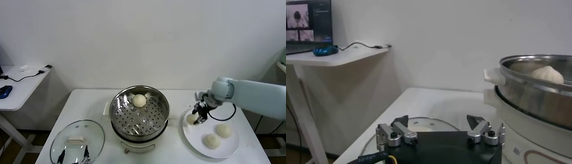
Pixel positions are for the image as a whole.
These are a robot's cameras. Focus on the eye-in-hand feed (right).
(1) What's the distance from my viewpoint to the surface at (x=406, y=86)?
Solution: 81.2 cm
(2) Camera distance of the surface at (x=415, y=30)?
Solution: 69.6 cm
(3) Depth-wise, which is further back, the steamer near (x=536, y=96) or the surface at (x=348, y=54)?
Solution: the surface at (x=348, y=54)
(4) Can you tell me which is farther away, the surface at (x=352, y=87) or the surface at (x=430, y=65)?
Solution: the surface at (x=352, y=87)
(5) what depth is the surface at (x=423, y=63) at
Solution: 74.0 cm
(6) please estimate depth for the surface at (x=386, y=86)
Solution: 84.5 cm
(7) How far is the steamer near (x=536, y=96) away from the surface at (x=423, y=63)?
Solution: 54.9 cm
